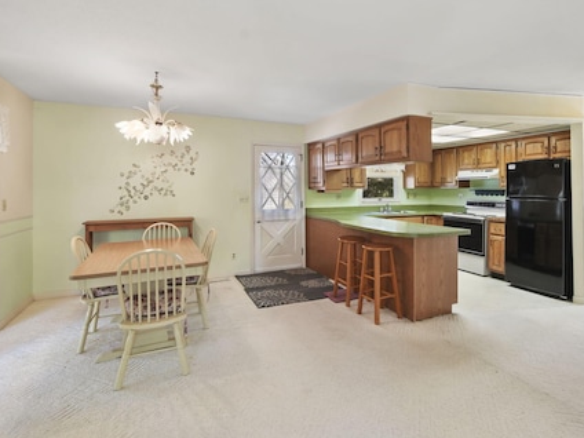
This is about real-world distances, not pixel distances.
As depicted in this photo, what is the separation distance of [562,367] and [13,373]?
13.0 ft

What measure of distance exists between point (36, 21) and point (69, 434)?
245cm

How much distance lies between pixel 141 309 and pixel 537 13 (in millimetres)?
3213

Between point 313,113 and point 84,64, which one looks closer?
point 84,64

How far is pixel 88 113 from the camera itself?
419 cm

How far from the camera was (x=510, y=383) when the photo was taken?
7.20 feet

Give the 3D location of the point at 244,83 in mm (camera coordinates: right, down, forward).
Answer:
(-468, -1387, 3224)

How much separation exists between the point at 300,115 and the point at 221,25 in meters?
2.60

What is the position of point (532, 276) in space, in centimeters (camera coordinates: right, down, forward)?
(304, 70, 401)

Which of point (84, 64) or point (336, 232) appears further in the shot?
point (336, 232)

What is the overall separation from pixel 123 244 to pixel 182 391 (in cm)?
196

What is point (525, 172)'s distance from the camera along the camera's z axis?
3.96 meters

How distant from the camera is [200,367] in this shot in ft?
8.33

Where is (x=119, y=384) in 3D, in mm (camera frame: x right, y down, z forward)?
(-1117, 1068, 2287)

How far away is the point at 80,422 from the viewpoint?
2008 millimetres

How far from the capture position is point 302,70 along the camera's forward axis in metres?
2.85

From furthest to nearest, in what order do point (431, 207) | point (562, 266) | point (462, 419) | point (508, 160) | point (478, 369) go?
point (431, 207) → point (508, 160) → point (562, 266) → point (478, 369) → point (462, 419)

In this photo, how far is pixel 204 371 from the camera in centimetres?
248

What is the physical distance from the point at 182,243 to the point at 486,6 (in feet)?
10.9

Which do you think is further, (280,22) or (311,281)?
(311,281)

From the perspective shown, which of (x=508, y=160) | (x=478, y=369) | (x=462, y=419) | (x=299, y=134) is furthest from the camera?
(x=299, y=134)

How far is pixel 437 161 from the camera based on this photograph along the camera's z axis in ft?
18.8

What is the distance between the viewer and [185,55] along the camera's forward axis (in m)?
2.56
